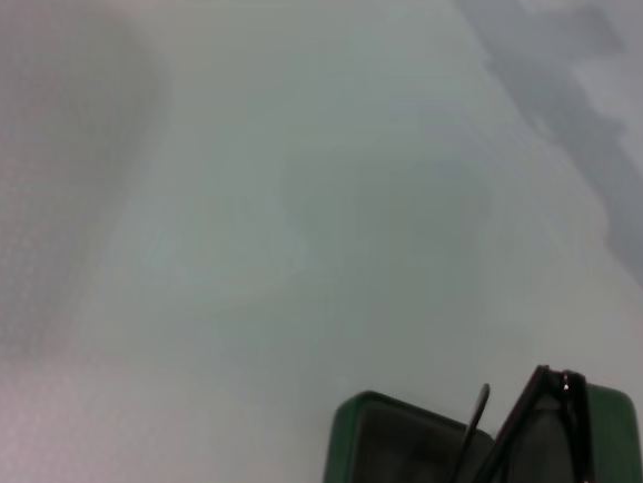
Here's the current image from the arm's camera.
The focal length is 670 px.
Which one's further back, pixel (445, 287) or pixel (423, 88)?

pixel (423, 88)

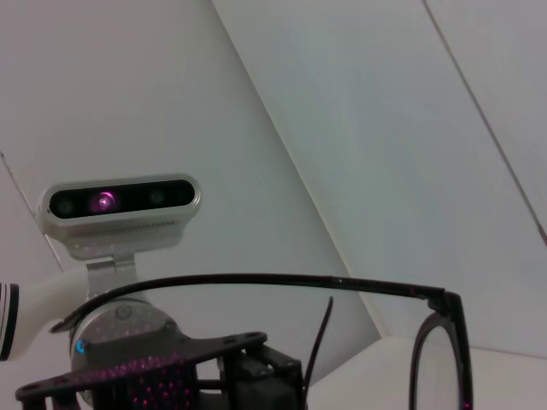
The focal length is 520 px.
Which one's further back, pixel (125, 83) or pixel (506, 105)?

pixel (125, 83)

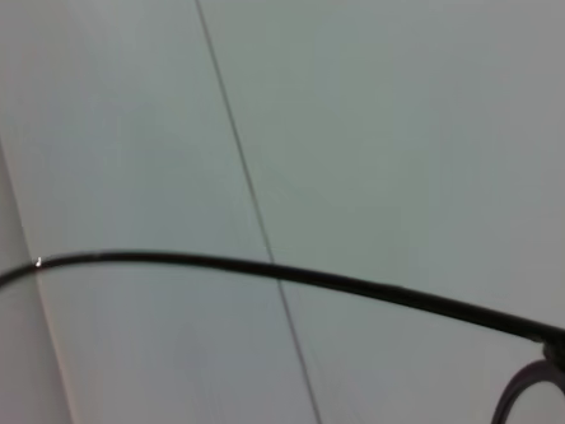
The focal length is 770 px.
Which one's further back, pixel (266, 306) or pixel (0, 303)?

pixel (0, 303)

